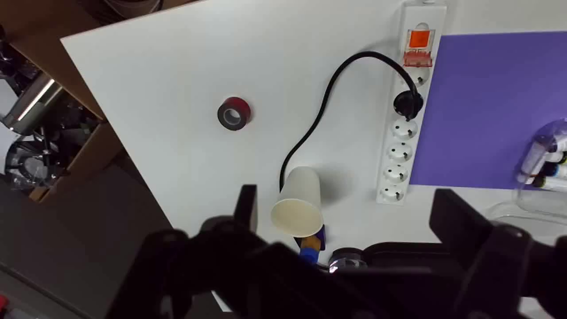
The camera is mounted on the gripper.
**Question:** Can you tell how far the red tape roll near x=234, y=114 is from the camera?
**Answer:** about 21.3 in

**Question:** Farther one, the black plug near x=405, y=104 or the white cup near x=297, y=216?
**Answer:** the white cup

**Question:** i need the depth for the spot at x=99, y=173
**Answer:** about 56.9 in

**Question:** Please report the distance between the lens and the spot at x=74, y=135.
**Answer:** about 47.6 in

